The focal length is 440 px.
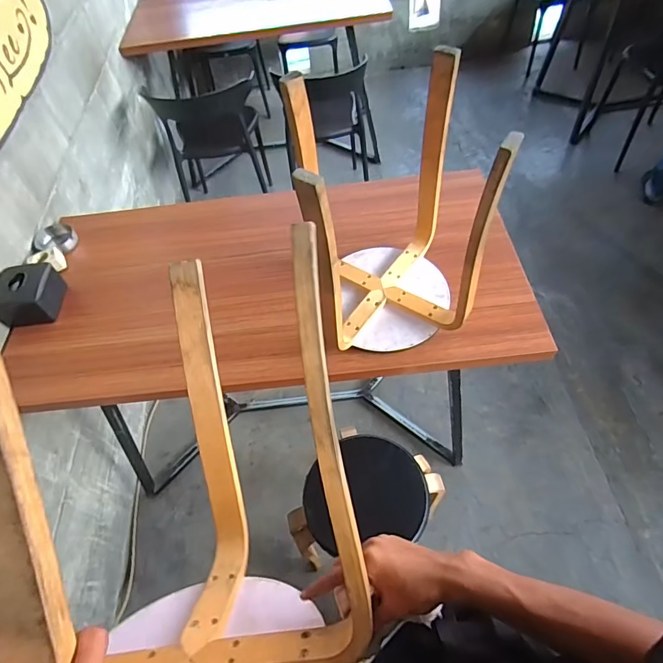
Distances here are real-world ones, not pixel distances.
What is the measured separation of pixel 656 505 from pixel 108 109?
230.9 centimetres

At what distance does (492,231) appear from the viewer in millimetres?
1065

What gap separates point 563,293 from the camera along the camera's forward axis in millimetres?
1772

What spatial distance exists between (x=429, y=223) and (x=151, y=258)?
0.759 m

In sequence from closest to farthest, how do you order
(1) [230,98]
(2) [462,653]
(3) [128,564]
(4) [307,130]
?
1. (2) [462,653]
2. (4) [307,130]
3. (3) [128,564]
4. (1) [230,98]

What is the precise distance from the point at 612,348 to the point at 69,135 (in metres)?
1.999

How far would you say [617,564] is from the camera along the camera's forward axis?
4.221 feet

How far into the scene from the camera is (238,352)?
957 millimetres

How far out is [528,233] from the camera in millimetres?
2109

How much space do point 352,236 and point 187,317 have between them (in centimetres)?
66.4

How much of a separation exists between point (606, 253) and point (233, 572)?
6.170ft

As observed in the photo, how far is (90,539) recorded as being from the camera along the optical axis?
4.038 feet

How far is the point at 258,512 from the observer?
139.9 centimetres

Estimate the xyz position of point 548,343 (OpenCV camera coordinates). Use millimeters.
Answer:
(438, 24, 886)

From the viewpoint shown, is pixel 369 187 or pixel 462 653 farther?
pixel 369 187

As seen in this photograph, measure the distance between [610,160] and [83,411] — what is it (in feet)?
8.149

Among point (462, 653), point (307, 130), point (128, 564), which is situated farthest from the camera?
point (128, 564)

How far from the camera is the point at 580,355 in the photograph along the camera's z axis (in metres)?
1.664

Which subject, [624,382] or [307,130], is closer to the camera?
[307,130]

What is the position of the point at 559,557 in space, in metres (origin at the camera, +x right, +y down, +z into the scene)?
(0.676, 0.669, 1.310)

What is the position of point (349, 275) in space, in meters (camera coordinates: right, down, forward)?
(0.040, -0.127, 0.983)

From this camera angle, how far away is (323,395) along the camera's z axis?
15.74 inches

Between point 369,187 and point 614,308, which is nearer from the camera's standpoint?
point 369,187
